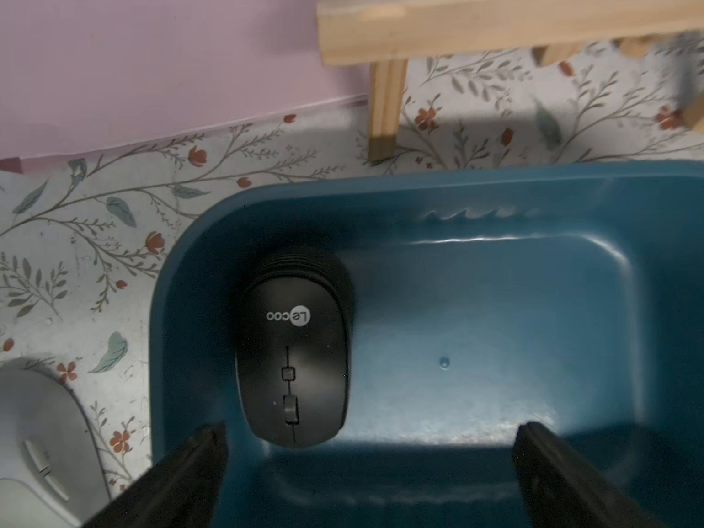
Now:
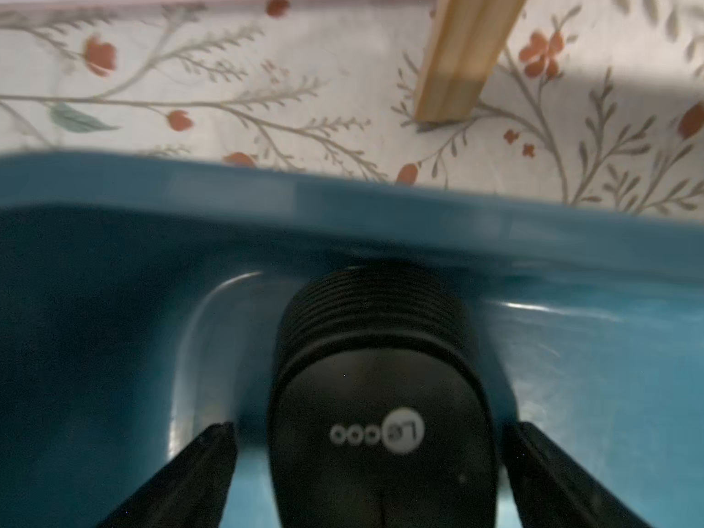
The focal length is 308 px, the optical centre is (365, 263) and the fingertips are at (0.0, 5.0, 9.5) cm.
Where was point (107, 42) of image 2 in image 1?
[201, 149]
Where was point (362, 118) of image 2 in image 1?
[341, 164]
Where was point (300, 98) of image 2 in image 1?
[307, 160]
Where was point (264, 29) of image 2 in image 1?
[283, 130]
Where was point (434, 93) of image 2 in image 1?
[373, 145]
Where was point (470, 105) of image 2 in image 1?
[393, 148]
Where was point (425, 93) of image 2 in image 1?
[370, 146]
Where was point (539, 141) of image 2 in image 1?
[433, 160]
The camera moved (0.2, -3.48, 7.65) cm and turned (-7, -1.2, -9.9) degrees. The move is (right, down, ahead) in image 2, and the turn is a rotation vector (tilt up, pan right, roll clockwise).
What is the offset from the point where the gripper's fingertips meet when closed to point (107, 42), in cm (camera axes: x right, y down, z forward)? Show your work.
Same point in image 1: (201, 149)
Lens distortion: small
With the camera's turn undone = (201, 149) rotated by (7, 1.2, 9.9) degrees = (226, 78)
Shift in x = 226 − 107 = 119 px
Pixels from centre = 226 − 365 = -139 px
Depth = (focal length × move right − pixels from centre × move ahead) / shift = (308 × 0.2 − (-139) × 7.65) / 119 = (61.6 − (-1063.35)) / 119 = 1124.95 / 119 = 9.5 cm
Right of the camera ≈ -8.0 cm
Down from the camera ≈ -6.5 cm
From the fingertips = (right, down, depth) − fingertips = (-8.0, -6.5, 9.5) − (0.0, 5.0, 9.5) = (-8.0, -11.5, 0.0) cm
Between the fingers? no
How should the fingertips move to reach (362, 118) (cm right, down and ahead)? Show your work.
Same point in image 1: (341, 164)
Lens distortion: small
With the camera's turn undone = (341, 164) rotated by (7, 1.2, 9.9) degrees = (368, 119)
Shift in x = 368 − 362 = 6 px, too small to triangulate
Estimated depth ≈ 9.4 cm
Right of the camera ≈ -0.1 cm
Down from the camera ≈ -4.2 cm
From the fingertips = (right, down, depth) − fingertips = (-0.1, -4.2, 9.4) − (0.0, 5.0, 9.5) = (-0.1, -9.2, -0.1) cm
Between the fingers? no
